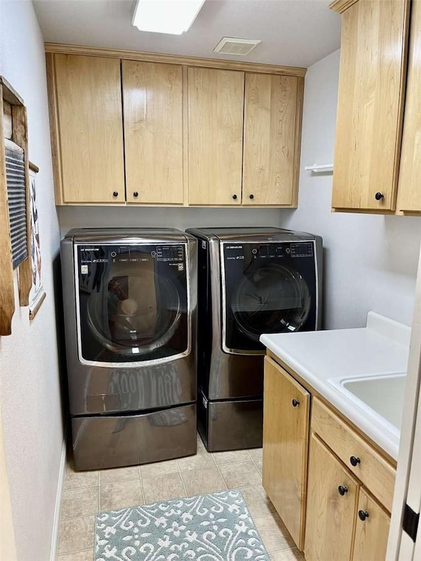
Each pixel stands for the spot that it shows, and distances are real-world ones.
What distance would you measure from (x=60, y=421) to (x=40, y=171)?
1386mm

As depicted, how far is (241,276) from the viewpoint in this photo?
97.0 inches

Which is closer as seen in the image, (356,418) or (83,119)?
(356,418)

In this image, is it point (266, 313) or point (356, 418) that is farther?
point (266, 313)

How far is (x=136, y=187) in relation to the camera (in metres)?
2.67

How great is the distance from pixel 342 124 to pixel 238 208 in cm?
125

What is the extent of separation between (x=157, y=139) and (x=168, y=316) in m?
1.14

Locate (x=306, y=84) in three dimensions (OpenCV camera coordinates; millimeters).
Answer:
(649, -1320, 2797)

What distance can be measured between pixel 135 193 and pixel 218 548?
202 cm

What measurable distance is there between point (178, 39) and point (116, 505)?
8.34 feet

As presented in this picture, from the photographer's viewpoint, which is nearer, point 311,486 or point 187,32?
point 311,486

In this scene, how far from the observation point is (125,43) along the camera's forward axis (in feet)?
7.77

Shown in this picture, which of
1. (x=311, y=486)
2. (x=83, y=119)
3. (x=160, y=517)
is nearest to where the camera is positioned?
(x=311, y=486)

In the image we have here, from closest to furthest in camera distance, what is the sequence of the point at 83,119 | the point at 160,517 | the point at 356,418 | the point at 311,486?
1. the point at 356,418
2. the point at 311,486
3. the point at 160,517
4. the point at 83,119

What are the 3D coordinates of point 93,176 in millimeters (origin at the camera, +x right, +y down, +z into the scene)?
(-728, -648, 2588)

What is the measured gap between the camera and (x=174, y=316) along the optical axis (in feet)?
7.94

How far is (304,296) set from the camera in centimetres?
257

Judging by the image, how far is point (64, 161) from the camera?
2.53 meters

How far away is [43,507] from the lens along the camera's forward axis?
1.58m

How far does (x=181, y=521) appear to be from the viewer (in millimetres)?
2074

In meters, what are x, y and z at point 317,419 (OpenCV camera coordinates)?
(0.40, 0.52, 1.57)

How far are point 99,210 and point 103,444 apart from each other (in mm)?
1531

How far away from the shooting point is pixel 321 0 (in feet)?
6.03
